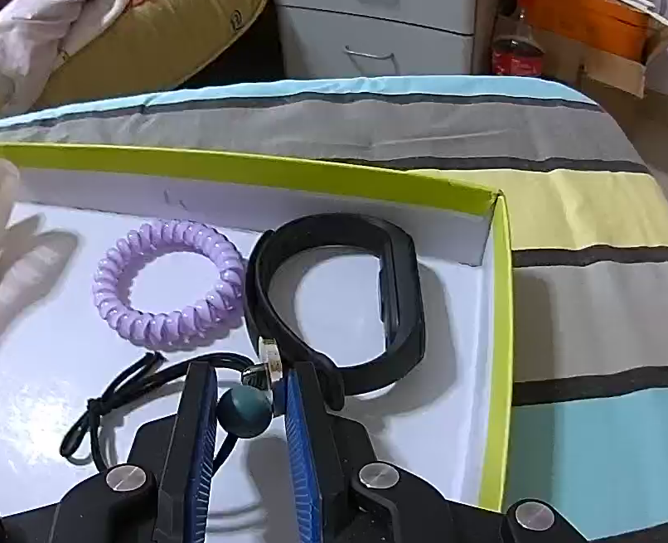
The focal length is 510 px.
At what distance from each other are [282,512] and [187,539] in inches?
2.50

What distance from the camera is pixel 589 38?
85.1cm

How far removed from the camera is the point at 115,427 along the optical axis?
13.6 cm

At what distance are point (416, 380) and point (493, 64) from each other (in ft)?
2.955

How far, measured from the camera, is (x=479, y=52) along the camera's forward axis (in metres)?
0.842

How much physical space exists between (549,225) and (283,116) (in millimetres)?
131

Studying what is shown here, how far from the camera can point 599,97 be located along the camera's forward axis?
0.912 meters

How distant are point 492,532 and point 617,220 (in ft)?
0.524

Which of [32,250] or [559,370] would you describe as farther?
[32,250]

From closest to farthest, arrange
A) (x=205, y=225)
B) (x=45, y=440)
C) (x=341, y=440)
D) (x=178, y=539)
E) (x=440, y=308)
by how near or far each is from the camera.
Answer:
(x=178, y=539) < (x=341, y=440) < (x=45, y=440) < (x=440, y=308) < (x=205, y=225)

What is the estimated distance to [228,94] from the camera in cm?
24.8

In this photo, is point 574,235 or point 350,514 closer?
point 350,514

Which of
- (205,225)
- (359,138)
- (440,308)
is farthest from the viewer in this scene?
(359,138)

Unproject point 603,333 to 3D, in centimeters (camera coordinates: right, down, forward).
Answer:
(9.3, 2.1, 15.6)

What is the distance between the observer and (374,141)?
0.220 meters

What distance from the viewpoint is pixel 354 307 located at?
0.164 metres

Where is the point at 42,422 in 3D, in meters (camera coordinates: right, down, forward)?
(-0.089, 0.049, 0.136)

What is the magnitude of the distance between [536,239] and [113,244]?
0.161m

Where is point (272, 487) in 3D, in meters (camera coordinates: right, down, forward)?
(-0.015, 0.058, 0.128)

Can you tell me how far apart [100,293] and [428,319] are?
110 mm

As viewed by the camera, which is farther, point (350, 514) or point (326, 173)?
point (326, 173)

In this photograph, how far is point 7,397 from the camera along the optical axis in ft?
0.461

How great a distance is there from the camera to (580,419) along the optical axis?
0.138 metres
